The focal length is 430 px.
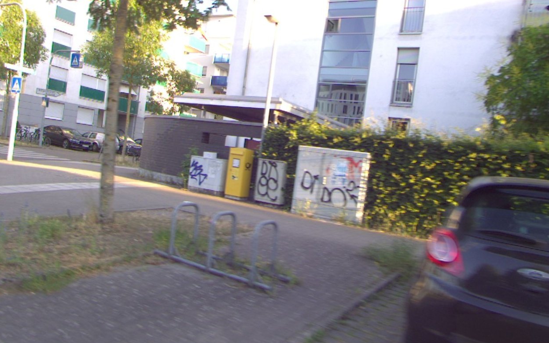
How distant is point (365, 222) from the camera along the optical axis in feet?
30.6

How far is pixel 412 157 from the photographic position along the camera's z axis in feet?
29.1

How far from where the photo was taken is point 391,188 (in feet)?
29.6

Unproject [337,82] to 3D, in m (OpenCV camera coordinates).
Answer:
(2.98, -4.10, 20.61)

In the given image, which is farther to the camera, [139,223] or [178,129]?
[178,129]

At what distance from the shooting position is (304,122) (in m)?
10.9

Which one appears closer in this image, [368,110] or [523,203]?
[523,203]

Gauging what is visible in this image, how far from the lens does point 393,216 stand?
351 inches

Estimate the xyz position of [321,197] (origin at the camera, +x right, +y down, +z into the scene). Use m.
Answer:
(1.06, 0.56, 9.74)

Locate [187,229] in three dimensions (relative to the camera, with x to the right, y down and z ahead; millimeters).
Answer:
(-1421, 915, 7141)

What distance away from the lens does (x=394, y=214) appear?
8938 mm

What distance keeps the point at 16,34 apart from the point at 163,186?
20.1 m

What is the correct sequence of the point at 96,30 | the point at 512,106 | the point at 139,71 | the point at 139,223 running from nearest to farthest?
the point at 139,223, the point at 96,30, the point at 512,106, the point at 139,71

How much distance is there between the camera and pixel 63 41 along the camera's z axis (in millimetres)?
36198

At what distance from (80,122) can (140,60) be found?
20204 mm

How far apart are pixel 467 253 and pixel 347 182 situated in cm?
656

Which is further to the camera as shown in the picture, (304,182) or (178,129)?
(178,129)

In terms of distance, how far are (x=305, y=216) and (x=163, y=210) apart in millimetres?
3110

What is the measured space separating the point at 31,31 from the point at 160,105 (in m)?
14.5

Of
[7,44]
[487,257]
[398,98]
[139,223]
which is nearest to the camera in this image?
[487,257]

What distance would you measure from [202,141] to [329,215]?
4.75 meters

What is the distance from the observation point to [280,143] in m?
10.7

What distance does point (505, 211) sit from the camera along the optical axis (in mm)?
3046
